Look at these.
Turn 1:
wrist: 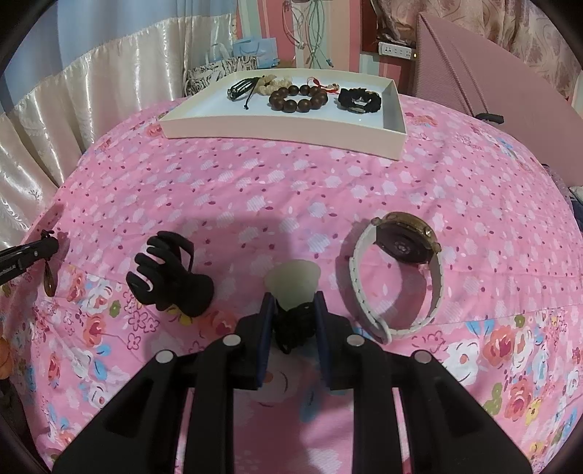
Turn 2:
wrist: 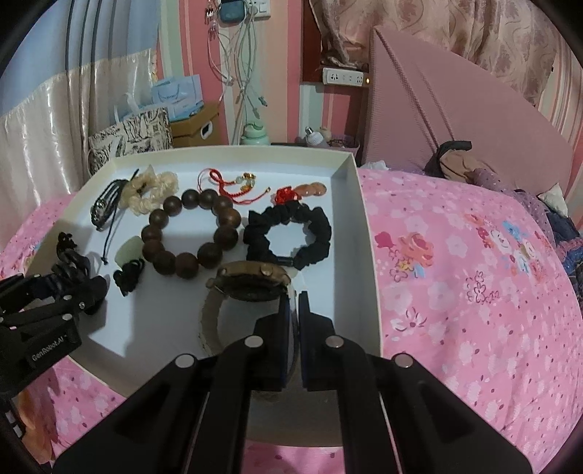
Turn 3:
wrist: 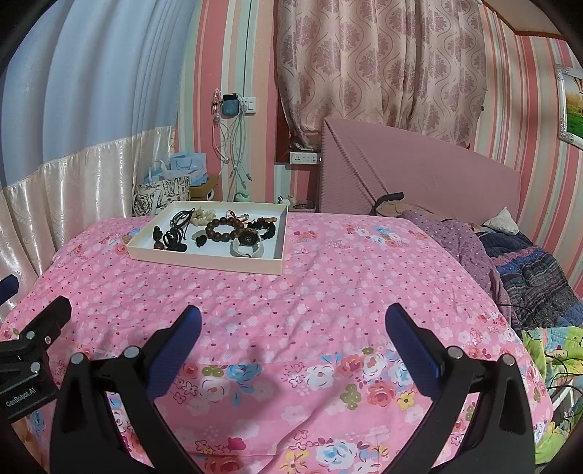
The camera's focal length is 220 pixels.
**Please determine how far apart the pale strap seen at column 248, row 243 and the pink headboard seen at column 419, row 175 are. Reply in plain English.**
Straight-line distance, the pale strap seen at column 248, row 243 to the pink headboard seen at column 419, row 175: 44.3in.

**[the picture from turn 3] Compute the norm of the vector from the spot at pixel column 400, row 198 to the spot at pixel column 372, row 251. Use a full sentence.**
The spot at pixel column 400, row 198 and the spot at pixel column 372, row 251 are 32.7in apart.

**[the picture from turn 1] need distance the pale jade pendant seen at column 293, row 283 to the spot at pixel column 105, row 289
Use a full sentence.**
The 3D distance between the pale jade pendant seen at column 293, row 283 and the spot at pixel column 105, row 289 comes to 6.5in.

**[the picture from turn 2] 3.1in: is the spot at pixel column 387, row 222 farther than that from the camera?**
Yes

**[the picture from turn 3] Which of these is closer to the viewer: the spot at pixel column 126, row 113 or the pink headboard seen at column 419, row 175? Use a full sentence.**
When the spot at pixel column 126, row 113 and the pink headboard seen at column 419, row 175 are compared by distance to the camera, the closer is the spot at pixel column 126, row 113.

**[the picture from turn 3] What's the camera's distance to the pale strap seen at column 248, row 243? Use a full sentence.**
Measured from the camera, the pale strap seen at column 248, row 243 is 17.8in away.

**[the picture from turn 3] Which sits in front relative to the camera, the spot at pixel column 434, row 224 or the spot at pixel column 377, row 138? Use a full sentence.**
Comparing how far the spot at pixel column 434, row 224 and the spot at pixel column 377, row 138 are from the camera, the nearer is the spot at pixel column 434, row 224.

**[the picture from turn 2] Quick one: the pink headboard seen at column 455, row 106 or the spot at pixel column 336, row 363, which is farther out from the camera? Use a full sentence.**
Of the spot at pixel column 336, row 363 and the pink headboard seen at column 455, row 106, the more distant from the viewpoint is the pink headboard seen at column 455, row 106.

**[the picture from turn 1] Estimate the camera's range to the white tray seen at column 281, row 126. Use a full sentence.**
Seen from the camera, the white tray seen at column 281, row 126 lies at a depth of 8.7in.

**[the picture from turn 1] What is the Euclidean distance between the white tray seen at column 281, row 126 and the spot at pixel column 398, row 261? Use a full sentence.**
The white tray seen at column 281, row 126 and the spot at pixel column 398, row 261 are 7.1in apart.

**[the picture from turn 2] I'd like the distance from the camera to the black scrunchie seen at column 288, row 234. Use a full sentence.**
The scene depth at the black scrunchie seen at column 288, row 234 is 7.3in.

